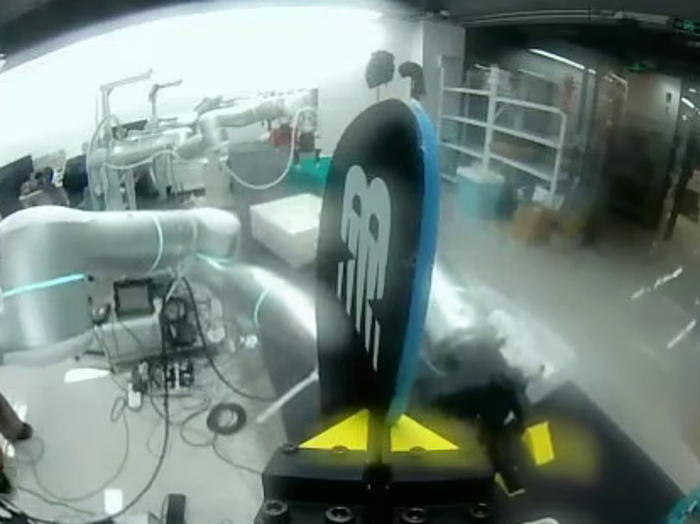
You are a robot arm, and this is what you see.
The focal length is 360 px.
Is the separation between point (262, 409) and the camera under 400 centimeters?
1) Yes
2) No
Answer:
1)
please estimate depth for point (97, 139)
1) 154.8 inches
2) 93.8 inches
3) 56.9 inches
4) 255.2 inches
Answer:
3)
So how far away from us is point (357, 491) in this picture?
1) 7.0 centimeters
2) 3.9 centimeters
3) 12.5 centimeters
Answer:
1)
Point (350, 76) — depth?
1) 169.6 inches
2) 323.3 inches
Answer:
1)
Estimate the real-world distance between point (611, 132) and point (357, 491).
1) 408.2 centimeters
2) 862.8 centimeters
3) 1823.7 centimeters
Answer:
1)
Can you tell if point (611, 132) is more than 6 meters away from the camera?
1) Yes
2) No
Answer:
2)
